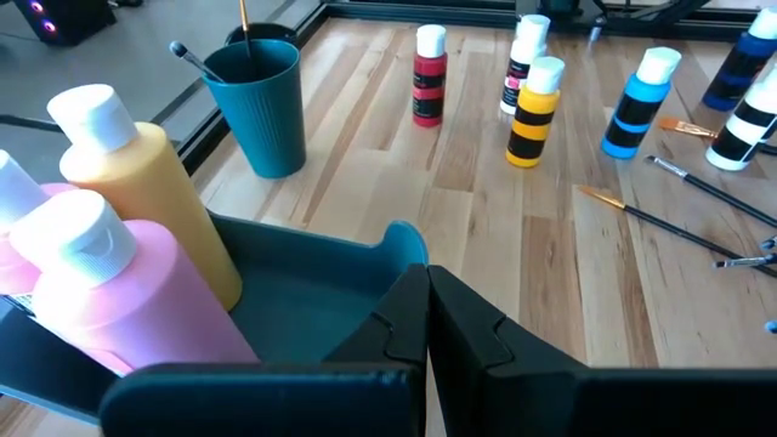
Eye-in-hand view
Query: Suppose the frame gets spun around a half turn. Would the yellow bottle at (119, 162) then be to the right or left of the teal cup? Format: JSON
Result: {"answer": "right"}
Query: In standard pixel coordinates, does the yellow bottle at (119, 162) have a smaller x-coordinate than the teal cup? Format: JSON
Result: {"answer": "yes"}
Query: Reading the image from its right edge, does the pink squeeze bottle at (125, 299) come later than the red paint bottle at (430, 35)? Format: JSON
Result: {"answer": "yes"}
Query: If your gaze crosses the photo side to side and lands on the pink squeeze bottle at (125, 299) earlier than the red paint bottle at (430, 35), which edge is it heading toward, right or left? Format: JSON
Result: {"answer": "right"}
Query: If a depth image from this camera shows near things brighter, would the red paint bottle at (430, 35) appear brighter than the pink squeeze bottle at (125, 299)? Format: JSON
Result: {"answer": "no"}
